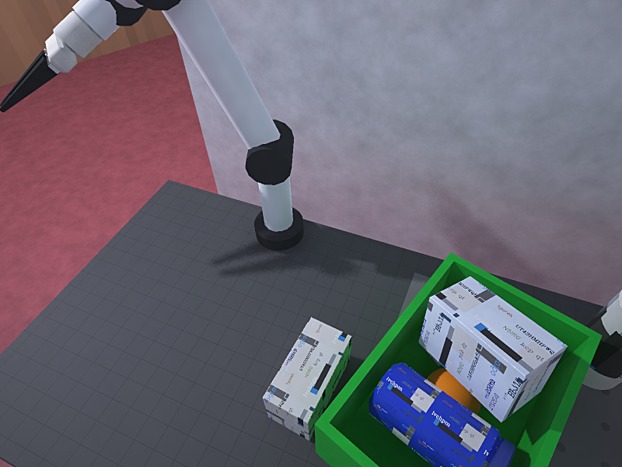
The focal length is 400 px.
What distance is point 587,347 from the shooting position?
474 mm

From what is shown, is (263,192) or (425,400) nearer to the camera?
(425,400)

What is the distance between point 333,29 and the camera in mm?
660

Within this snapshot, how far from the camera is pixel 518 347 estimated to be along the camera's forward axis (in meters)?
0.408

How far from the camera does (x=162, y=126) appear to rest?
8.075 feet

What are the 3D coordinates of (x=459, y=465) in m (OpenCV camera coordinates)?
(0.148, 0.231, 0.400)

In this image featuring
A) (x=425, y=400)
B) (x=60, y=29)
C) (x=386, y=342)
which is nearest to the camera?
(x=425, y=400)

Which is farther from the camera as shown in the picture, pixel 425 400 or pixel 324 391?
pixel 324 391

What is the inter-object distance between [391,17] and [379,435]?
59.9 cm

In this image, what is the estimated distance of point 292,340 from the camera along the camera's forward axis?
61.6 cm

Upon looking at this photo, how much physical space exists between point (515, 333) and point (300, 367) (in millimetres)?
253

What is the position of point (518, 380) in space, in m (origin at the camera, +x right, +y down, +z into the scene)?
(0.202, 0.143, 0.390)

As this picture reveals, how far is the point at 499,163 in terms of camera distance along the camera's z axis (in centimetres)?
71.3

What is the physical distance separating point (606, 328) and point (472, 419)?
225 mm

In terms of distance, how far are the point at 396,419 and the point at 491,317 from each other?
0.154 m

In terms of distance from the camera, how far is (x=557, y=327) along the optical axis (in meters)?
0.507

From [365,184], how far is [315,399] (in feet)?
1.667

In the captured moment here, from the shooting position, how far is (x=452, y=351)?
1.516 feet

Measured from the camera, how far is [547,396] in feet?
1.644

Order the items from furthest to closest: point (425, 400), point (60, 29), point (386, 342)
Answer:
point (60, 29) → point (386, 342) → point (425, 400)

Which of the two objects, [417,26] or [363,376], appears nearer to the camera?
[363,376]

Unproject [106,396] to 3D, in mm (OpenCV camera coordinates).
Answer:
(-289, 230, 566)

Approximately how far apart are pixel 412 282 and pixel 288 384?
291 mm
